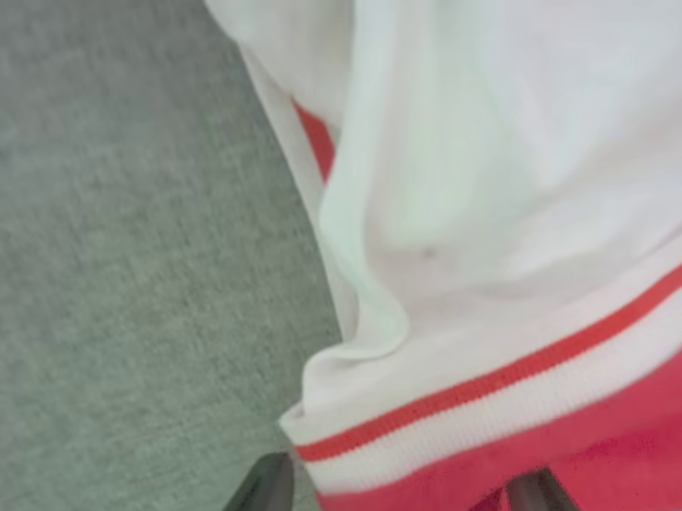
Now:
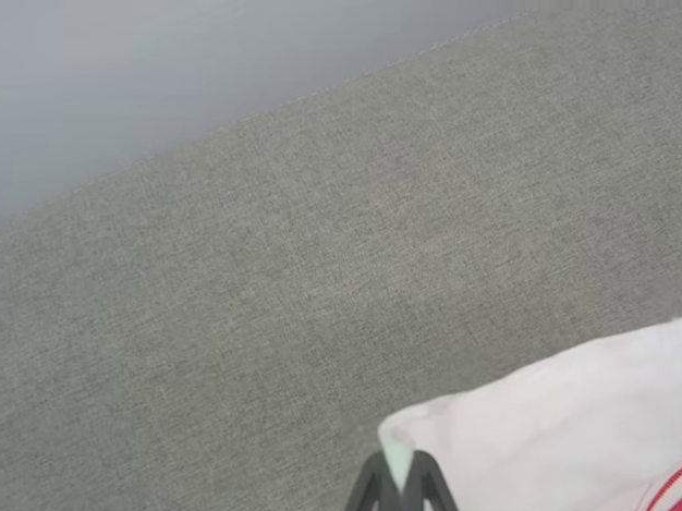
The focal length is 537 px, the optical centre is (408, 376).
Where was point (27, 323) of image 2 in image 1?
out of view
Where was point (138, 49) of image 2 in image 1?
out of view
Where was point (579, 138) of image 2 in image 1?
out of view
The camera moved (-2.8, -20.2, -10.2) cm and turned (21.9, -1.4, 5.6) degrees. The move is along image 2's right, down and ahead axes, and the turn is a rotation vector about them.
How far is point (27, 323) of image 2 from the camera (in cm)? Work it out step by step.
Match in image 1: out of view, so can't triangulate
Depth ≈ 23.1 cm
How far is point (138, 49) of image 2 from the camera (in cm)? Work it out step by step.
Match in image 1: out of view, so can't triangulate
Depth ≈ 30.6 cm
